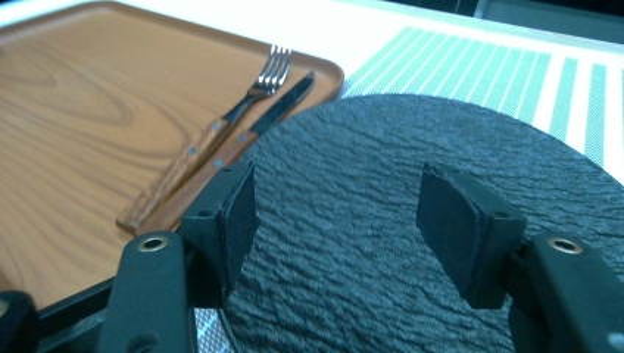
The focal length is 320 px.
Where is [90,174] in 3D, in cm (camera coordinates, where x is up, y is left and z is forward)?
(0.1, 14.2, 20.5)

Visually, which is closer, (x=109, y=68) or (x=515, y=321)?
(x=515, y=321)

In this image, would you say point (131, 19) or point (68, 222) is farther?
point (131, 19)

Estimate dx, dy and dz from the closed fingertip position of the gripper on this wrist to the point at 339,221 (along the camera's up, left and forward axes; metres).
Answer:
(-0.017, -0.006, 0.054)

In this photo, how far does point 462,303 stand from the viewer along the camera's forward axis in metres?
0.136

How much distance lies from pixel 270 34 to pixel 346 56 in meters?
0.101

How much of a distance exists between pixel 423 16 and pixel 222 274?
0.436 m

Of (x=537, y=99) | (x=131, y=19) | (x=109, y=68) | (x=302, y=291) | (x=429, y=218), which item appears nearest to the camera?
(x=429, y=218)

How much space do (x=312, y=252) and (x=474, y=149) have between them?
12.2 cm

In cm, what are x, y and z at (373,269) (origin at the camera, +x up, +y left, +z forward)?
(-4.3, -2.9, 14.8)

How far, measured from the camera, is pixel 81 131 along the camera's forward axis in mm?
237

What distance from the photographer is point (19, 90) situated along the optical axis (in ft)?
0.914

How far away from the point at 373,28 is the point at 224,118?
0.762ft

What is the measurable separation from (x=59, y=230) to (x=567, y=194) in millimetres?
274

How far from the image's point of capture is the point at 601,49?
13.26 inches

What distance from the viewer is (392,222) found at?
0.167 meters

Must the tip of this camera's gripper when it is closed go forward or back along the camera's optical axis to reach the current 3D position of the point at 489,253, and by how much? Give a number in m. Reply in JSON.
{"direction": "back", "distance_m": 0.039}

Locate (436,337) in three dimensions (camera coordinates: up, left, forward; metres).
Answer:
(-0.064, -0.049, 0.125)

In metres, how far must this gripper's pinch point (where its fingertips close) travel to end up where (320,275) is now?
0.050

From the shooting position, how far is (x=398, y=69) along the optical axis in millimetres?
300

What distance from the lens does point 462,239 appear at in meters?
0.080

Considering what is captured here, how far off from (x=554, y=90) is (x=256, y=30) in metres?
0.305

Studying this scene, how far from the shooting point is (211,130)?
8.56 inches

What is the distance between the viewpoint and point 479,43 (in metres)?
0.337

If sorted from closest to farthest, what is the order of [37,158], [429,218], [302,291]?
1. [429,218]
2. [302,291]
3. [37,158]

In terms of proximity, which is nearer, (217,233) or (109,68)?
(217,233)

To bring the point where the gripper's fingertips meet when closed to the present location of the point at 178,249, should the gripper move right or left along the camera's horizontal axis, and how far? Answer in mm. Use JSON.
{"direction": "left", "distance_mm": 36}
